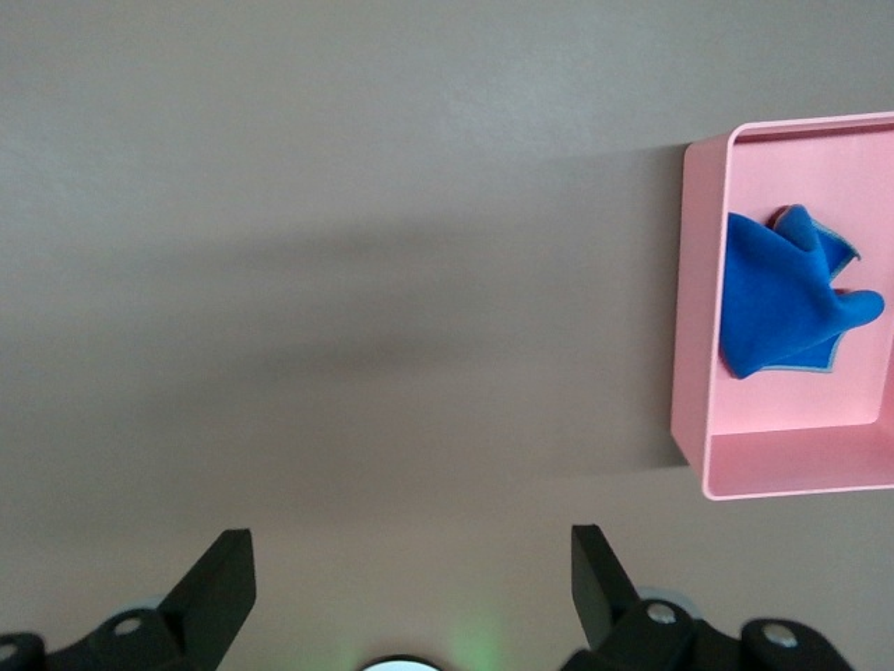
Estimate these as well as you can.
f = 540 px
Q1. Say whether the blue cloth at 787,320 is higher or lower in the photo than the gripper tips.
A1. higher

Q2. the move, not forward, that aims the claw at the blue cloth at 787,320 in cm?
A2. 31.3 to the right; 3.8 up

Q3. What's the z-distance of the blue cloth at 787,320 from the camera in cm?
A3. 47.7

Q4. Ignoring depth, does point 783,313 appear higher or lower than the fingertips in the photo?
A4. higher

